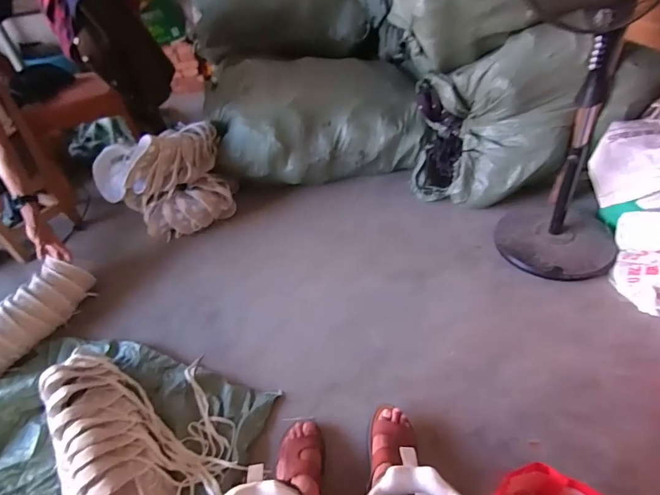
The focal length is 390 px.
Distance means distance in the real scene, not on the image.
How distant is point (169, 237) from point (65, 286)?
40.6cm

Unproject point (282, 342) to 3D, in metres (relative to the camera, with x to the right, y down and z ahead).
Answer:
(-0.145, 0.295, 1.229)

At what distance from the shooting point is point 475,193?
5.014ft

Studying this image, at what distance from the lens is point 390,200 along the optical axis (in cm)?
172.3

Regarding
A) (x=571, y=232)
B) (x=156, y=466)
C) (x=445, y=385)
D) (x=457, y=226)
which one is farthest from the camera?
(x=457, y=226)

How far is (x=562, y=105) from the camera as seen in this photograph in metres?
1.287

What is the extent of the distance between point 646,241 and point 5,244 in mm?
2223

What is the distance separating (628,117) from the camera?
1301 millimetres

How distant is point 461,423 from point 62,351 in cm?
113.7

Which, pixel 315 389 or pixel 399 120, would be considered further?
pixel 399 120

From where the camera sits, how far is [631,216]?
1237 mm

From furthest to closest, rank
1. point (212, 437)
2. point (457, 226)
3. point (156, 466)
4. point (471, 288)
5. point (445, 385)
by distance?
point (457, 226)
point (471, 288)
point (445, 385)
point (212, 437)
point (156, 466)

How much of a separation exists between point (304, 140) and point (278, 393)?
0.987 m

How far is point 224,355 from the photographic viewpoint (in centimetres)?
121.2

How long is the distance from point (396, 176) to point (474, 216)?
43.6cm

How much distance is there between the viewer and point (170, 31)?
7.717 feet

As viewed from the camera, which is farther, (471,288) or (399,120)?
(399,120)

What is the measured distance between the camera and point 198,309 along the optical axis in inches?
51.41

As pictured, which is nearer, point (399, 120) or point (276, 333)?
point (276, 333)

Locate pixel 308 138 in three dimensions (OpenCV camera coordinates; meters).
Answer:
(-0.084, -0.442, 1.595)

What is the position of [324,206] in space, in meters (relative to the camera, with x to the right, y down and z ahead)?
(-0.023, -0.177, 1.712)

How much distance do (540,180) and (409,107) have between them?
601 millimetres

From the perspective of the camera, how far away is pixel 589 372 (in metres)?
1.011
